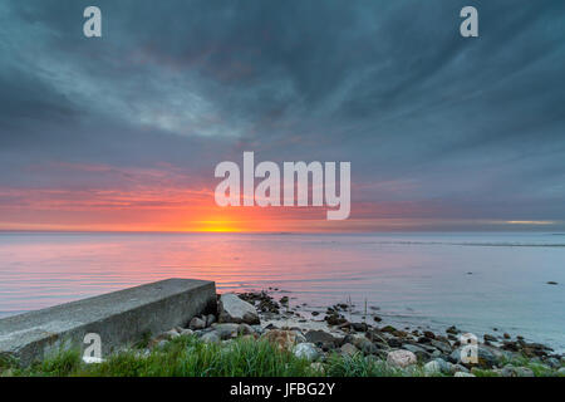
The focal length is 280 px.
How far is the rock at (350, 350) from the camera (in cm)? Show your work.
Edge pixels: (340, 349), (357, 349)
Real size ≈ 33.9 cm
Size in pixels = 357 - 340 = 17 px
Depth = focal length * real size / size in pixels = 280 * 33.9 / 17 = 558.4 cm
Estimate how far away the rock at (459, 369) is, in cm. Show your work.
Edge pixels: (449, 370), (469, 371)
Real size ≈ 32.9 cm
Size in pixels = sqrt((469 - 449)^2 + (371 - 370)^2) = 20 px
Depth = focal length * real size / size in pixels = 280 * 32.9 / 20 = 460.6 cm
